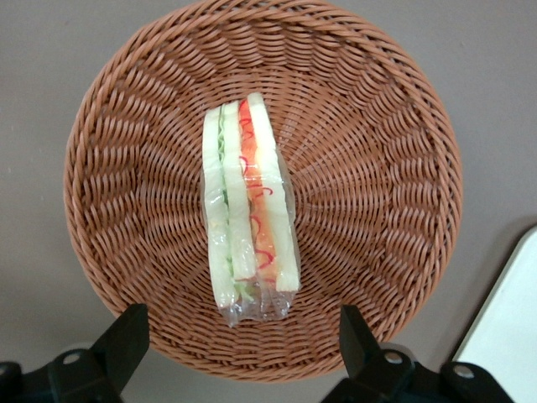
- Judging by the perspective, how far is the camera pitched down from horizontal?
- 78 deg.
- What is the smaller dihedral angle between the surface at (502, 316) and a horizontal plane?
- 1 deg.
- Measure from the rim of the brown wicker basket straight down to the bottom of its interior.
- 47 mm.
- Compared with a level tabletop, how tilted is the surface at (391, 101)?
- 66 deg.
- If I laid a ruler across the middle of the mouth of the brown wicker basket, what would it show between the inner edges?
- 276 mm.
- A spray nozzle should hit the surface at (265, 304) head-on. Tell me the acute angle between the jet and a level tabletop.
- 76 deg.
